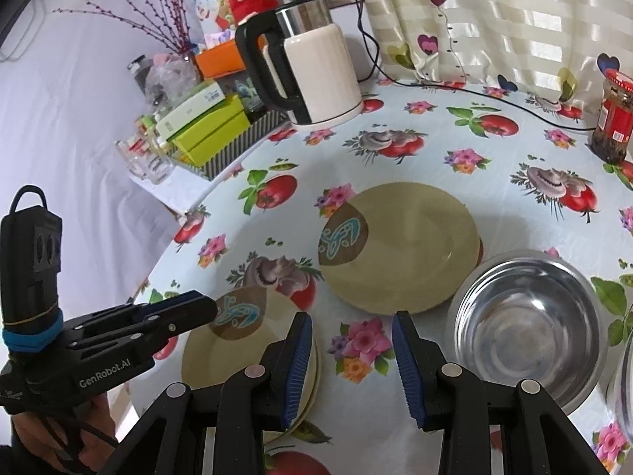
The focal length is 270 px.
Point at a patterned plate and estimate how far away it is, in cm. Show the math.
Location: (399, 246)
Edges: (318, 253), (479, 242)
Size in the image = √((479 − 318)² + (253 − 242)²) = 161 px
Physical size ≈ 14.7 cm
Depth = focal length × physical size / size in the image = 270 × 14.7 / 161 = 24.7 cm
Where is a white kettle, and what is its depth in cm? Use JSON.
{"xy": [302, 75], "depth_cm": 35.8}
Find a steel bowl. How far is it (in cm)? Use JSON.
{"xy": [523, 315], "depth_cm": 18.3}
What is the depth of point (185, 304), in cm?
14.9
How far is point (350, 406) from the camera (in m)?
0.184
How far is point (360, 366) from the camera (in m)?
0.201
